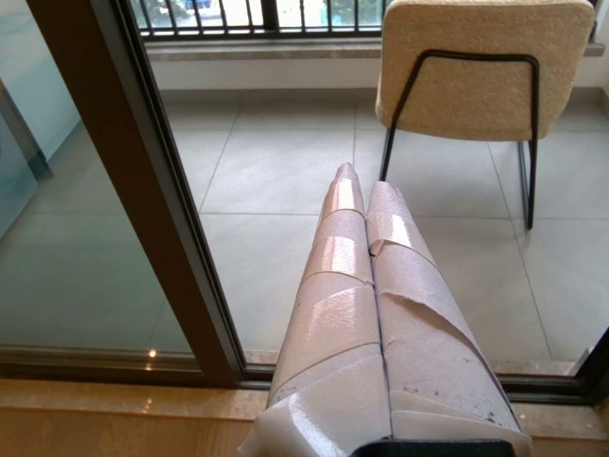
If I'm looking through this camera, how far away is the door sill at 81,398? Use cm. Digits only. 130
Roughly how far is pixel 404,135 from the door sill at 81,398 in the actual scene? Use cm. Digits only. 167
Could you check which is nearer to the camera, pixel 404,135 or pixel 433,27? pixel 433,27
